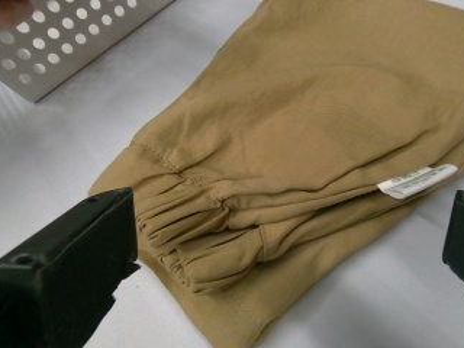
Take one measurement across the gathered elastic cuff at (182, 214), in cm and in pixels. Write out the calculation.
Physical span ≈ 3.7 cm
Edges: (149, 249), (212, 184)
Span in the image = √((212 - 149)² + (249 - 184)²) = 91 px
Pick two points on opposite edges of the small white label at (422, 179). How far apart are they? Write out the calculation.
Physical span ≈ 2.8 cm
Edges: (384, 193), (456, 168)
Span in the image = √((456 - 384)² + (193 - 168)²) = 76 px
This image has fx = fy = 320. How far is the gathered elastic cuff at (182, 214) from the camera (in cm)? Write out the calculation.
Distance = focal length · physical span / span in the image = 320 · 3.7 / 91 = 13.0 cm
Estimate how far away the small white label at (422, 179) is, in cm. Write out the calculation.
Distance = focal length · physical span / span in the image = 320 · 2.8 / 76 = 11.8 cm
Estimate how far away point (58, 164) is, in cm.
23.7
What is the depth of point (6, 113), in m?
0.297
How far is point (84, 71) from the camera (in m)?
0.299
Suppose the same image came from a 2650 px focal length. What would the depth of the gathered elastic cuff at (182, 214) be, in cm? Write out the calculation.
Distance = focal length · physical span / span in the image = 2650 · 3.7 / 91 = 107.7 cm
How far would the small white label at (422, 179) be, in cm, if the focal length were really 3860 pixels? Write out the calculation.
Distance = focal length · physical span / span in the image = 3860 · 2.8 / 76 = 142.2 cm
